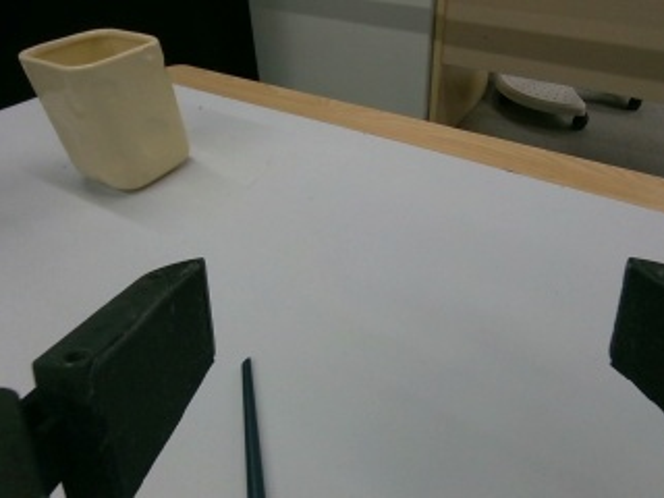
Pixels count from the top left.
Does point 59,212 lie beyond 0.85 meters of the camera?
No
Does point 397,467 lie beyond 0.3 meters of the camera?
No
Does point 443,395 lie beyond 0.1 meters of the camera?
Yes
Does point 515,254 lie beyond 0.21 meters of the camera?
Yes
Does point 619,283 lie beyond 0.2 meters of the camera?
Yes
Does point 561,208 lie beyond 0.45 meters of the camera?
No
